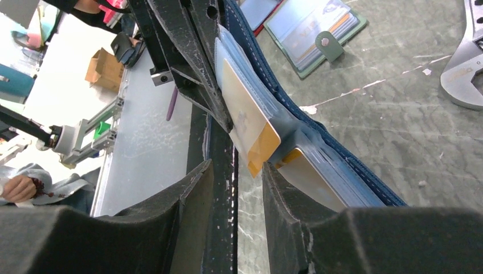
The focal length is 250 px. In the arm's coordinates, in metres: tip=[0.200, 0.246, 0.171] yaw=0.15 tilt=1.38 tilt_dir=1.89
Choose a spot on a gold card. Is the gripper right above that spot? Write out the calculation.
Gold card: at (254, 135)
Where the gripper would land: (341, 204)
Gap right in the picture ≈ 0.018 m (measured in the arm's xy plane; from this camera angle, the point appears left of the landing spot)
Gap up in the picture ≈ 0.013 m
Picture right, in the arm's axes = (cos(yaw), sin(yaw)) = (cos(0.15), sin(0.15)) = (0.989, 0.149)
Picture up, in the arm's axes = (-sin(yaw), cos(yaw)) = (-0.149, 0.989)
Move = gap right × picture right + gap up × picture up = 0.018 × (0.989, 0.149) + 0.013 × (-0.149, 0.989) = (0.016, 0.016) m
Target = tip + move = (0.200, 0.246) + (0.016, 0.016) = (0.216, 0.262) m
Length of the move = √(0.016² + 0.016²) = 0.023 m
Lined up (within 0.02 m)? 0.023 ≥ 0.02, so no
